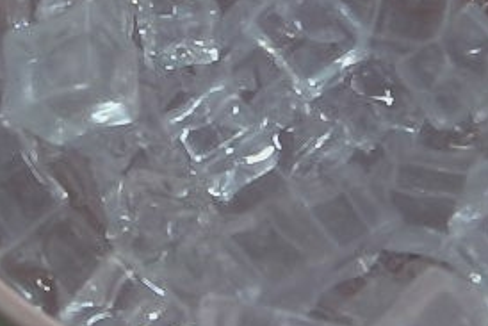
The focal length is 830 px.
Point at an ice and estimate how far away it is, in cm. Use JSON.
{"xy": [72, 77], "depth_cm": 17.9}
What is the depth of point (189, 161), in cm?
18.5
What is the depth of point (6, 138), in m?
0.161
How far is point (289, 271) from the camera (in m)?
0.170
